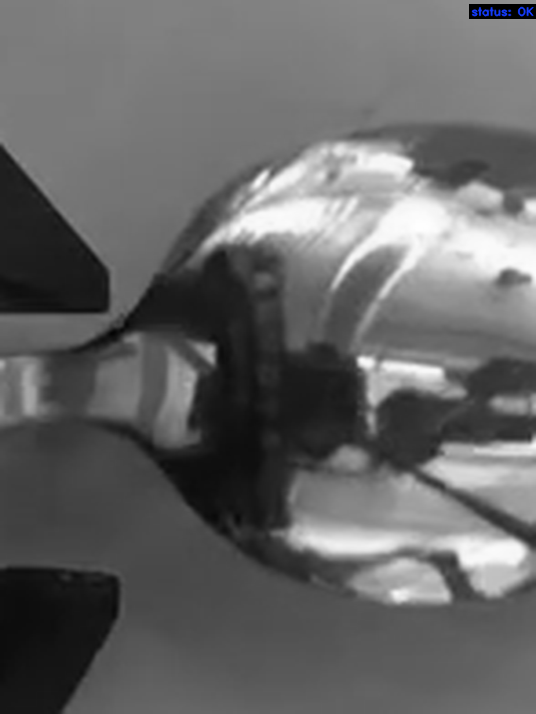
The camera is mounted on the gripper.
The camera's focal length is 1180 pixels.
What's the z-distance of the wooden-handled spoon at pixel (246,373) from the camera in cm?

9.6cm

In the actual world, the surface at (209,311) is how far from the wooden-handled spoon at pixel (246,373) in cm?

0.6cm

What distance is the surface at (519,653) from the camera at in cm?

10.7cm

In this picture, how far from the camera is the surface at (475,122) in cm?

11.1cm

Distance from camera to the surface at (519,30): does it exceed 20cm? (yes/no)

no

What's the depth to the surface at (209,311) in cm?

9.7cm

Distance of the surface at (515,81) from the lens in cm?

11.0cm

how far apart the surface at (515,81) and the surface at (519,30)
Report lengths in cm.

0.5cm

